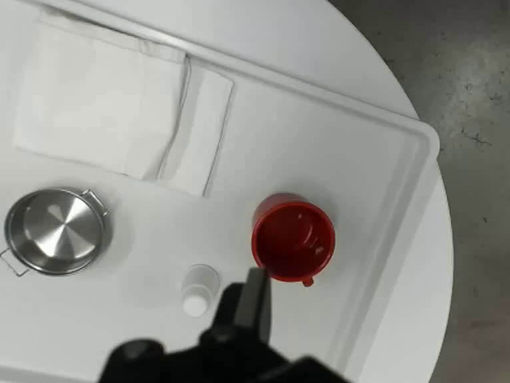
- Which is the smaller object in reality, the silver pot at <56, 220> or the white cloth at <103, 80>?
- The silver pot.
- Seen in the photo, is the round red cup at <292, 240> positioned left or right of the white cloth at <103, 80>?
- Right.
- Using the silver pot at <56, 220> as the anchor, say whether the round red cup at <292, 240> is right or left of it in the image.
- Right.
- quick one: in the image, would the round red cup at <292, 240> go down or up to get to the white cloth at <103, 80>?
- Up.
